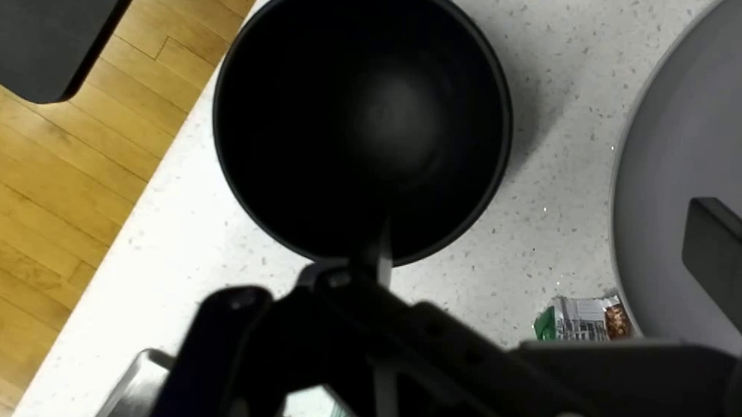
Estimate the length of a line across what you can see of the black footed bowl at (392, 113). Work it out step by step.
Real size ≈ 12.1 cm
Edges: (212, 104), (511, 129)
Size in pixels = √((511 - 212)² + (129 - 104)²) = 300 px
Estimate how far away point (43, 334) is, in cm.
125.1
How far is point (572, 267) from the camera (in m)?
0.30
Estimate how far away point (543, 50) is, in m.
0.28
